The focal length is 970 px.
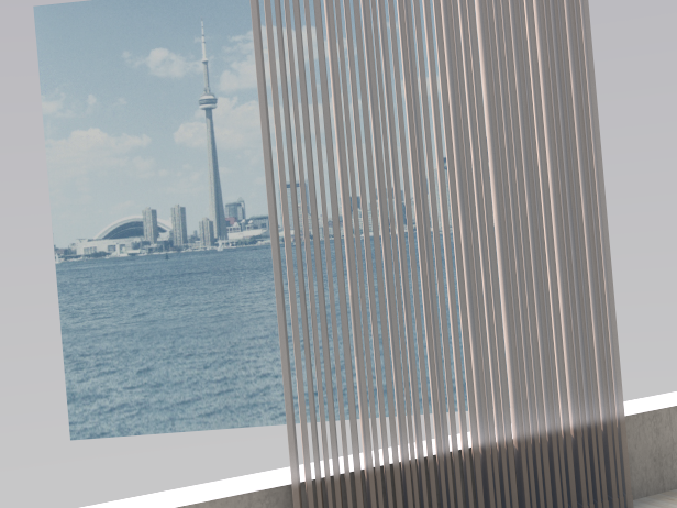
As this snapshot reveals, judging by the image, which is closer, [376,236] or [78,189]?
[376,236]

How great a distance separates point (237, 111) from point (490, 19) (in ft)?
98.7

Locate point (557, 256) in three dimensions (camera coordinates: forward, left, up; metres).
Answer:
(2.89, -0.64, -0.01)

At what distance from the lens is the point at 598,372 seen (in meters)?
2.94

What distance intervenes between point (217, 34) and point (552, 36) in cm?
3055

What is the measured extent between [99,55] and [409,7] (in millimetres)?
31504

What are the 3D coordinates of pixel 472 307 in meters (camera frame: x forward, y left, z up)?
(2.72, -0.37, -0.15)

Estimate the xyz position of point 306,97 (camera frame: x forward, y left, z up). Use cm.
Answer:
(248, 8, 40)

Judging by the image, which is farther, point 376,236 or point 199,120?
point 199,120

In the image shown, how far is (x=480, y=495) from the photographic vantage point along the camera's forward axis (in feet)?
8.84

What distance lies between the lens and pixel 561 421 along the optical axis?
114 inches

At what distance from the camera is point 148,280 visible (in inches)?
1279

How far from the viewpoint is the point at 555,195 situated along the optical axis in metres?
2.86

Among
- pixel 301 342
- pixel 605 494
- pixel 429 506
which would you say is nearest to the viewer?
pixel 429 506

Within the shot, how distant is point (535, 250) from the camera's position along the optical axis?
9.23 ft

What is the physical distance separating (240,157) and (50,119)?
6596 millimetres

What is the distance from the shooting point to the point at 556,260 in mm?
2902

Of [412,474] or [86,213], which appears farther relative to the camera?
[86,213]

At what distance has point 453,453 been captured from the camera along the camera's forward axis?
267 centimetres

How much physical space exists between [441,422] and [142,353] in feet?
101

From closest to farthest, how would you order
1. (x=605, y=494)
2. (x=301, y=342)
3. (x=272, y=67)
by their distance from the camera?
(x=272, y=67)
(x=605, y=494)
(x=301, y=342)

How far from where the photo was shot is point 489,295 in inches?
108

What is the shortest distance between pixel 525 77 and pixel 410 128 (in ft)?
1.44
